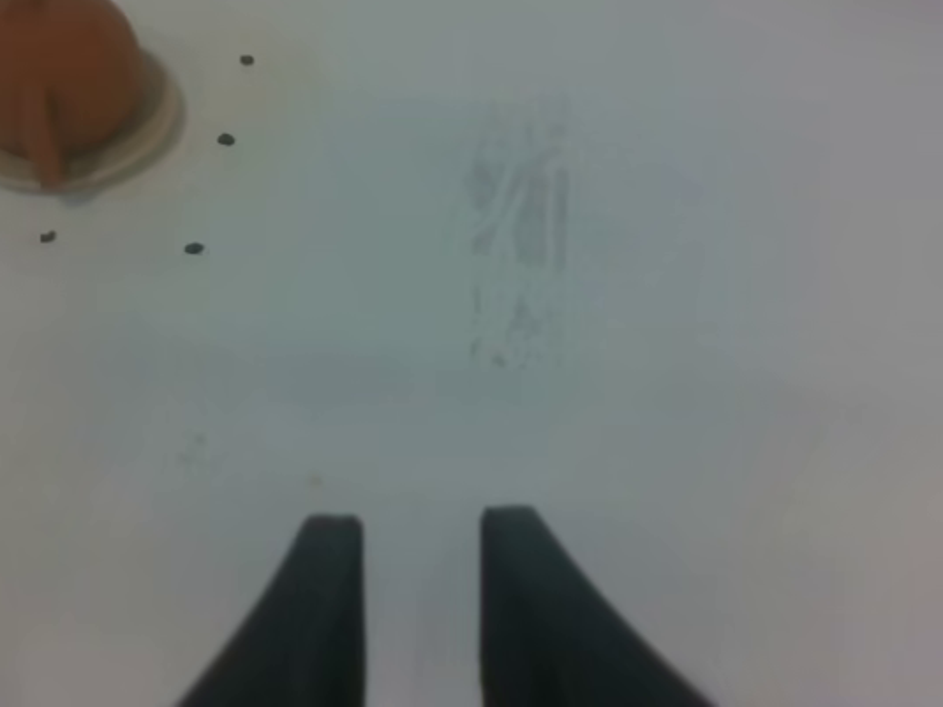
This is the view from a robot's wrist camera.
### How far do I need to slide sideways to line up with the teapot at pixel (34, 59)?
About 5.9 inches left.

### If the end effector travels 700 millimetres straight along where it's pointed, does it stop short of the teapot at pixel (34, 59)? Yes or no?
no

